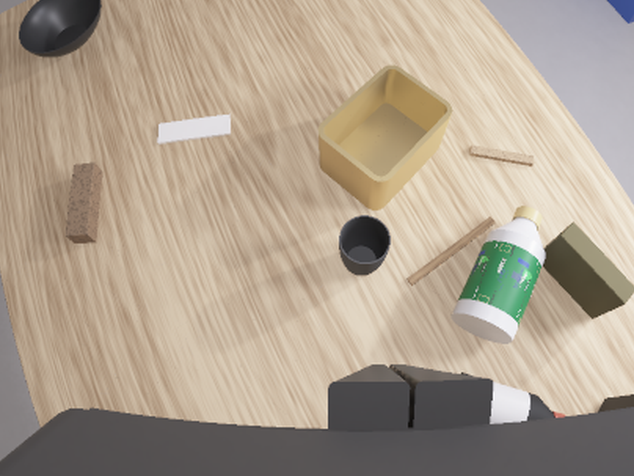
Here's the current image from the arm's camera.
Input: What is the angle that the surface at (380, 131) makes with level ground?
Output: 0 deg
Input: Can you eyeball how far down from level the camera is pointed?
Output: 70 deg
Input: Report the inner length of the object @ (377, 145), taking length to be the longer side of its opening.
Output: 11.3 cm
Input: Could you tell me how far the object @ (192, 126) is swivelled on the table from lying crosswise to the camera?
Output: 7 deg
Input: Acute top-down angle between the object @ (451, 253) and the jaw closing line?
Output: 36 deg
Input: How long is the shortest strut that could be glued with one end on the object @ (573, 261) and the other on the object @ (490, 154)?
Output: 9.8 cm
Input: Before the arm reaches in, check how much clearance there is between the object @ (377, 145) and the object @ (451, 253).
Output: 7.7 cm
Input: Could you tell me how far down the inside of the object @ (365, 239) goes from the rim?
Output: 6.5 cm
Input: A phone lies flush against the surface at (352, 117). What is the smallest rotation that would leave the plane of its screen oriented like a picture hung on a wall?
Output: 0 deg
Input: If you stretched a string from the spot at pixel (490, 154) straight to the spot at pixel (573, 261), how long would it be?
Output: 16.5 cm
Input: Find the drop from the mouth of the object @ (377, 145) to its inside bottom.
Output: 6.6 cm
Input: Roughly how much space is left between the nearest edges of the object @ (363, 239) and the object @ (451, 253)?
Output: 3.3 cm
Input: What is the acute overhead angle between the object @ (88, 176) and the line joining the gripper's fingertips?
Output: 83 deg
